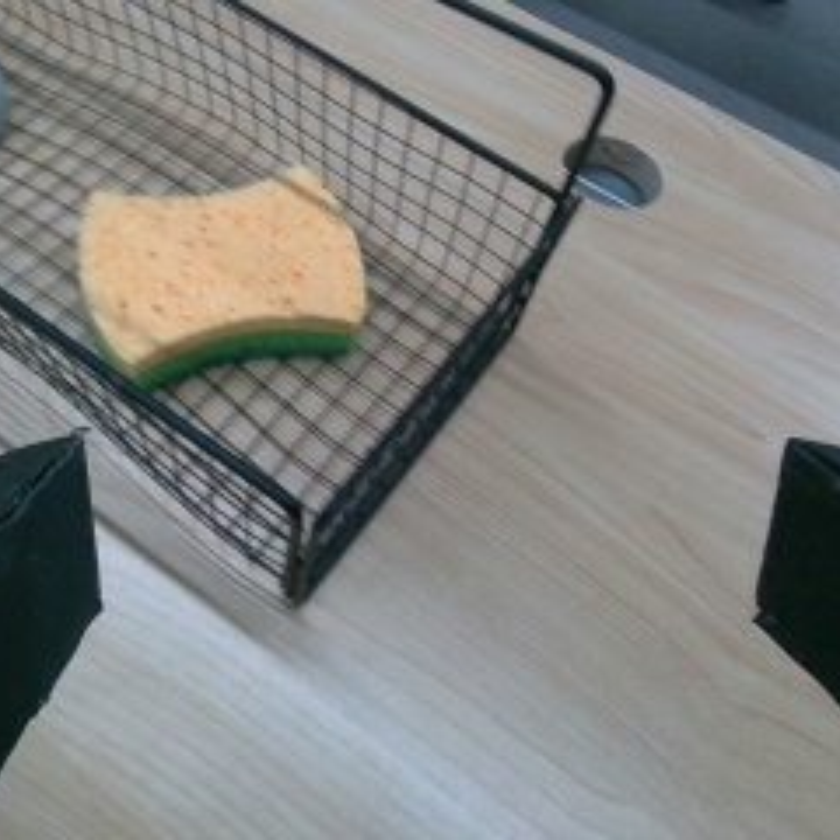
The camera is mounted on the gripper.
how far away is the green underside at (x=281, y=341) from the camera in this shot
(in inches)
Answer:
About 10.9 inches
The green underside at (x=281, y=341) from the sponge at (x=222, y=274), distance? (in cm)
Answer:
About 3.2 centimetres
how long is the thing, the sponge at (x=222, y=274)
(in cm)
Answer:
About 9.7 centimetres
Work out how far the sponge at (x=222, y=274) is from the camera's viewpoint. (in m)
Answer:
About 0.271 metres
